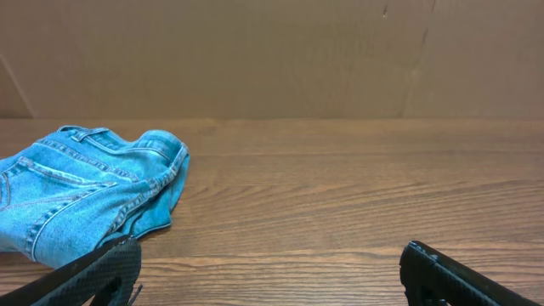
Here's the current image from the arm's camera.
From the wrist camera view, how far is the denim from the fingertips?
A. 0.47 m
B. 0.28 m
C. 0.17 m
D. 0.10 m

B. 0.28 m

